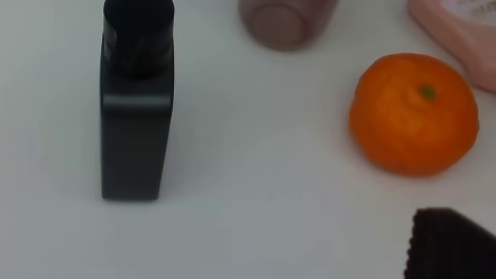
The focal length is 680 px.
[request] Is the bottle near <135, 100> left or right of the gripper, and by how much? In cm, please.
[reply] Left by 1.6 cm
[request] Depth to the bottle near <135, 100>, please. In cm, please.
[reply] Approximately 29.6 cm
